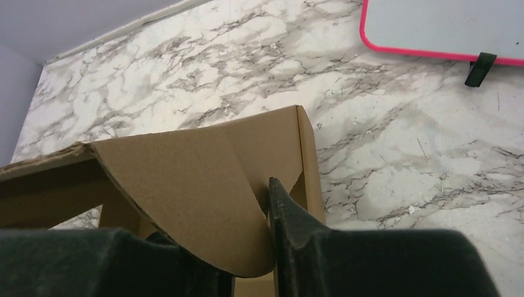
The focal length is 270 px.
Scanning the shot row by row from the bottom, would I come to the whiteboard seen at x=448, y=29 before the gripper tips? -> No.
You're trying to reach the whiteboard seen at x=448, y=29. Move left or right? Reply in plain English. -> To reach the whiteboard seen at x=448, y=29, the hand has to go right.
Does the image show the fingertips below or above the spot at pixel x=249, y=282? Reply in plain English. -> The fingertips appear above the spot at pixel x=249, y=282 in the image.
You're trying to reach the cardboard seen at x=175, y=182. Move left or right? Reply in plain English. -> To reach the cardboard seen at x=175, y=182, the hand has to go left.
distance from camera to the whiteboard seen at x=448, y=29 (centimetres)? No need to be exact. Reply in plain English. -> From where the picture was taken, the whiteboard seen at x=448, y=29 is about 26 centimeters away.
